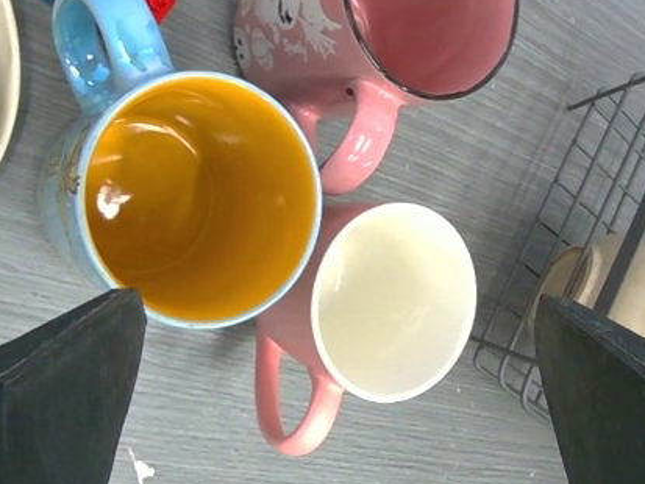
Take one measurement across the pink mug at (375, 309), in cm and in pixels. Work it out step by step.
Real size: about 11.7 cm
Edges: (287, 453), (435, 212)
Size in pixels = sqrt((435 - 287)^2 + (453 - 212)^2) = 283 px
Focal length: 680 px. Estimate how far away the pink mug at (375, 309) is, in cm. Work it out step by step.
Depth = focal length * real size / size in pixels = 680 * 11.7 / 283 = 28.1 cm
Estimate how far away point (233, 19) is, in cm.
34.4
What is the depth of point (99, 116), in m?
0.207
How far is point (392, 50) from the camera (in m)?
0.344
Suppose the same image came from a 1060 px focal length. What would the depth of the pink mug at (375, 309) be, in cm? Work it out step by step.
Depth = focal length * real size / size in pixels = 1060 * 11.7 / 283 = 43.8 cm
